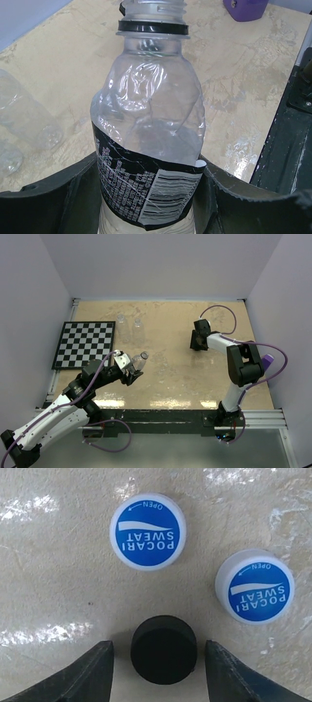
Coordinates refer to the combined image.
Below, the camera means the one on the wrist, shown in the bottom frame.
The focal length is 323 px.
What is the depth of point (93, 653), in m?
0.122
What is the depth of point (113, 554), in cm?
13.9
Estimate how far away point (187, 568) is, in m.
0.140
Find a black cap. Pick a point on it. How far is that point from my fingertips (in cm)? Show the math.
Where the fingertips would meet: pixel (158, 648), depth ≈ 14.9 cm
Black cap: pixel (163, 649), depth ≈ 14.0 cm
Ahead = object depth − fingertip depth = 14.0 − 14.9 = -0.9 cm
Right of the fingertips ≈ 0.2 cm
Down from the fingertips ≈ -0.1 cm
Distance = √(ahead² + right² + down²) = √((-0.9)² + 0.2² + (-0.1)²) = 0.9 cm
